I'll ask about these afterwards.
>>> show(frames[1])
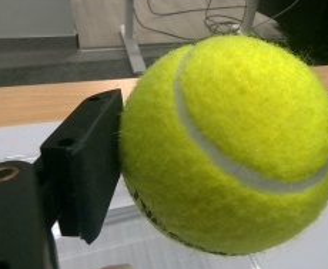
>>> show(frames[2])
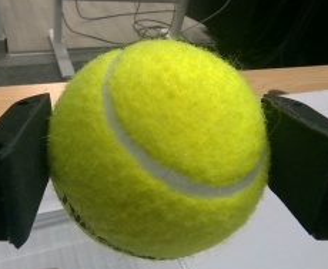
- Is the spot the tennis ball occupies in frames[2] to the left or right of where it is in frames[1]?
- Left
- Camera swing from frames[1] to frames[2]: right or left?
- Right
